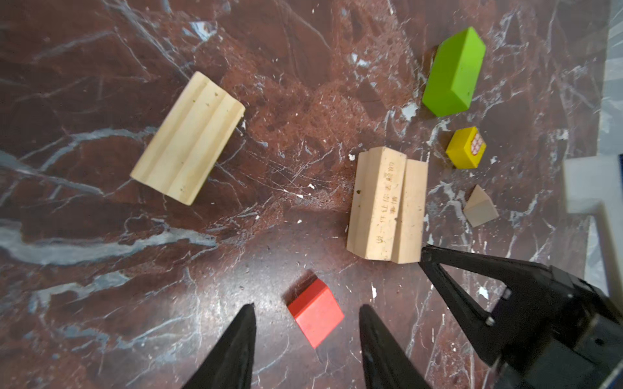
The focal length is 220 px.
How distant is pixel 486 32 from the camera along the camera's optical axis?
9.99 inches

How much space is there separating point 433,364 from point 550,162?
0.36m

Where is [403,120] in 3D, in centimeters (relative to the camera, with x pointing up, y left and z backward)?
(6.3, -8.6, -20.1)

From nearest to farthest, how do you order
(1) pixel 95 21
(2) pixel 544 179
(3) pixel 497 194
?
(1) pixel 95 21 → (3) pixel 497 194 → (2) pixel 544 179

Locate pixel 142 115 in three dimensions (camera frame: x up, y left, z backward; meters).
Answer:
(0.039, 0.089, -0.116)

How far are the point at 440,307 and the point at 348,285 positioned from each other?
13.5cm

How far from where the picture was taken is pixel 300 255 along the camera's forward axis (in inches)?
6.39

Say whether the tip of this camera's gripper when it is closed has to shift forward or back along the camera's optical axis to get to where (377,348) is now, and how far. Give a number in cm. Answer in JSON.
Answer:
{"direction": "back", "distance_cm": 2.5}

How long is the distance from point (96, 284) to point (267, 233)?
91mm

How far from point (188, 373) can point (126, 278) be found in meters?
0.07

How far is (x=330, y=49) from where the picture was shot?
0.537 feet

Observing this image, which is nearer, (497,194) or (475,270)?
(475,270)

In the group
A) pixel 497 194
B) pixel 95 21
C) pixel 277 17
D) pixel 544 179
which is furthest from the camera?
pixel 544 179

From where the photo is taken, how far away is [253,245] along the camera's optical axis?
146mm

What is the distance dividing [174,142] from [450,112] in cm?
23.0

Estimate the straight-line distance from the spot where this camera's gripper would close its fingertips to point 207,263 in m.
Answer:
0.07

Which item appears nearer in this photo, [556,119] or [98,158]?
[98,158]

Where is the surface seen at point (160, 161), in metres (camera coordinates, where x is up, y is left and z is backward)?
(0.015, 0.074, -0.108)

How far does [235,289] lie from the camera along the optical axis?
0.466 feet

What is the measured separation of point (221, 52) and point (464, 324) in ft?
0.76

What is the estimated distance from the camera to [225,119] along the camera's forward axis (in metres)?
0.12

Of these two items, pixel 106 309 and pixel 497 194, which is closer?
pixel 106 309

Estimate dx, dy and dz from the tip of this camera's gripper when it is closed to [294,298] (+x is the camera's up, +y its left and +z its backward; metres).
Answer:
(-0.022, 0.011, -0.067)

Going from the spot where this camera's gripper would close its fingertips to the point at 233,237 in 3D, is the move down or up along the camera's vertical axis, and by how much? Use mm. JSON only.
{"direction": "up", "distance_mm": 25}

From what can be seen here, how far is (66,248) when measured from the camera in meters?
0.11

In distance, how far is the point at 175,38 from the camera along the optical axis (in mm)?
121

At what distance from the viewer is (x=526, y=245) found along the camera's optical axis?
12.97 inches
